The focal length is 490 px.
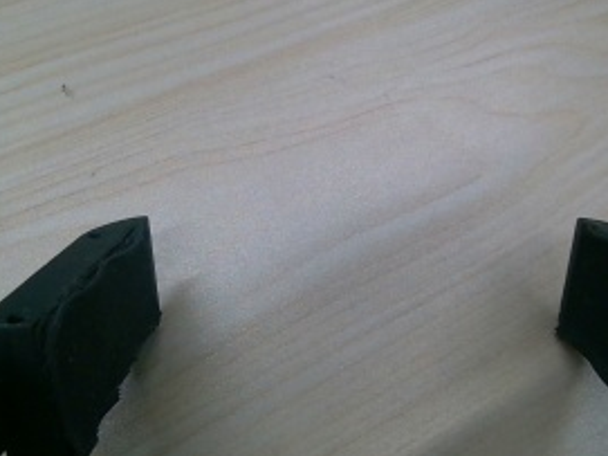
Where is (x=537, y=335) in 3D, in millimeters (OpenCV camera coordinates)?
(47, 22, 97)

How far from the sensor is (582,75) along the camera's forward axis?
128 mm

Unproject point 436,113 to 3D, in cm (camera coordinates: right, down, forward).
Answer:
(3.4, -2.9, 12.4)

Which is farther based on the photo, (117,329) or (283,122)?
(283,122)

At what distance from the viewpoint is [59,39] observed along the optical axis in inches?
5.51

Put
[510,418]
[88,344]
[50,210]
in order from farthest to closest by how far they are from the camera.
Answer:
[50,210] > [510,418] > [88,344]

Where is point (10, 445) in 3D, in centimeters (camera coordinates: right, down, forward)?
(-3.8, 2.8, 6.4)

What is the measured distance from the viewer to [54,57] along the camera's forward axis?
0.449 feet

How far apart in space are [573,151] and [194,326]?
0.323ft

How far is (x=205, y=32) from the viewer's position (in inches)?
5.49

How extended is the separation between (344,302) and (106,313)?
0.047 meters

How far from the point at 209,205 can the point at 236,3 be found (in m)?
0.069

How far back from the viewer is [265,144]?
12.1cm

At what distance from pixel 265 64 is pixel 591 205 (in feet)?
0.294

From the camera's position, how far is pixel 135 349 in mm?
85

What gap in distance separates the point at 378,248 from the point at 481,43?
0.233ft

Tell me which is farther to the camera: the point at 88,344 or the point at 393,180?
the point at 393,180

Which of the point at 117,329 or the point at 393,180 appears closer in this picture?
the point at 117,329

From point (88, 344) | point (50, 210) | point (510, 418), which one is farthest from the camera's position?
point (50, 210)

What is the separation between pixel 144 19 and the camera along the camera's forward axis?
5.62 inches

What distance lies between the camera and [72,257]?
0.077 meters

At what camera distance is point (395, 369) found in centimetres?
9.5

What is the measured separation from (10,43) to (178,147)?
0.213 feet
